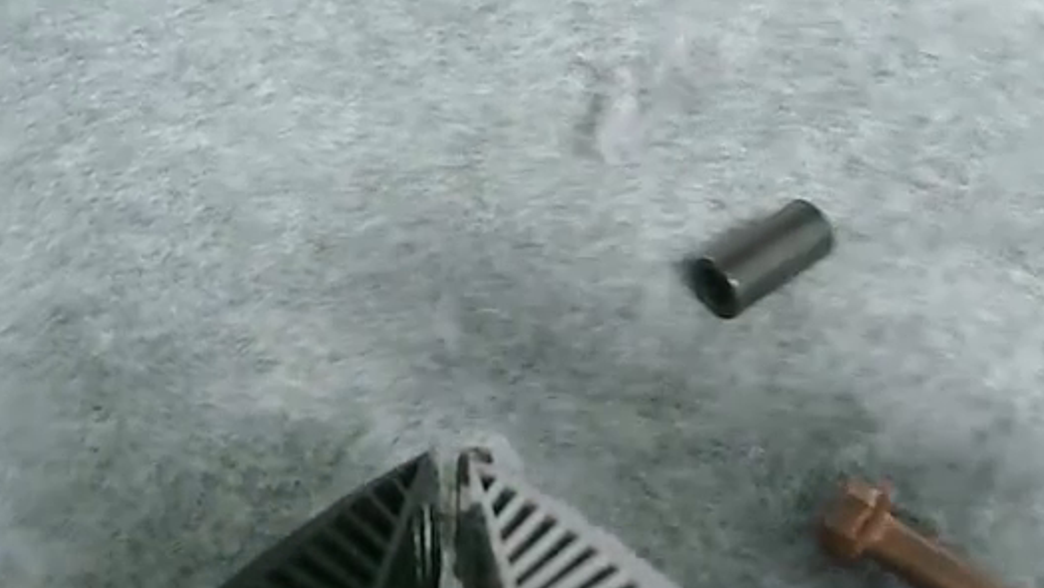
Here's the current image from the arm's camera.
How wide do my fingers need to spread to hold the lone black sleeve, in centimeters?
It's about 1.9 centimeters across.
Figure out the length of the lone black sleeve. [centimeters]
3.8 centimeters or so.
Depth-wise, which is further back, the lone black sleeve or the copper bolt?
The more distant is the lone black sleeve.
